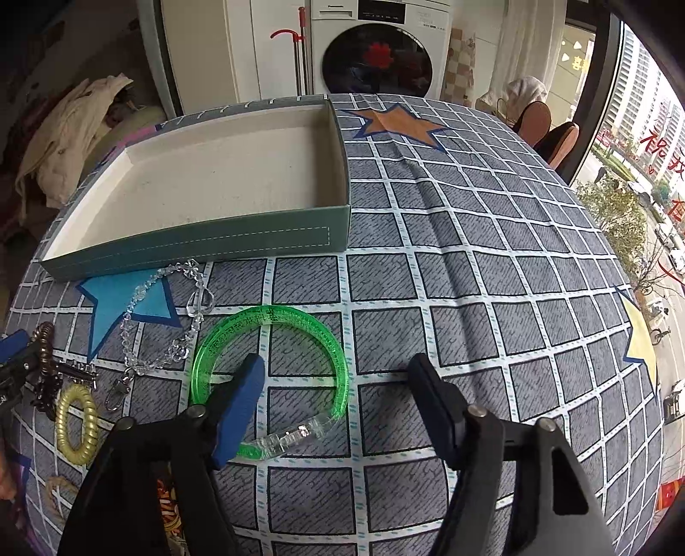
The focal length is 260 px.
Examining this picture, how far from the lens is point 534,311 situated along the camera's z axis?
13.7 centimetres

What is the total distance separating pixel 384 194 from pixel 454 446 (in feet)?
0.586

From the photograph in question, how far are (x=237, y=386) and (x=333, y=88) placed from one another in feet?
4.188

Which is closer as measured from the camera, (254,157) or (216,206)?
(216,206)

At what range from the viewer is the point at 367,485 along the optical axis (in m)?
0.092

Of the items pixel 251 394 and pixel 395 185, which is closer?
pixel 251 394

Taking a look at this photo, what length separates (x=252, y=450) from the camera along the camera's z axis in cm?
9.6

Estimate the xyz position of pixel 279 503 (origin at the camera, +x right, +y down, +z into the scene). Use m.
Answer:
(-0.025, 0.093, 0.086)

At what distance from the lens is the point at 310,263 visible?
15.7cm

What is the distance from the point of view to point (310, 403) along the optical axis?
0.113 m

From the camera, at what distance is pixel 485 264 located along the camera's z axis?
15.6cm

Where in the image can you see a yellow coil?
(77, 424)

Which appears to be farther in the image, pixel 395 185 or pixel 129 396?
pixel 395 185

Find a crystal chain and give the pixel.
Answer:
(141, 317)

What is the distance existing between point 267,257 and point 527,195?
0.843 feet

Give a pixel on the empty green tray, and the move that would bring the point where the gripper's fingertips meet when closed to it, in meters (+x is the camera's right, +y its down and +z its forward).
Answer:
[214, 244], offset (-0.073, -0.065, 0.014)

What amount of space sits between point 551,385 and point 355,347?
12.3 cm

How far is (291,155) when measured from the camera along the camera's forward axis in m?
0.223

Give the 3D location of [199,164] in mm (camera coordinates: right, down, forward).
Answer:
(-142, -134, 225)

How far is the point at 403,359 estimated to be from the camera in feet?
0.409

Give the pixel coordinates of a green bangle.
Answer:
[274, 317]
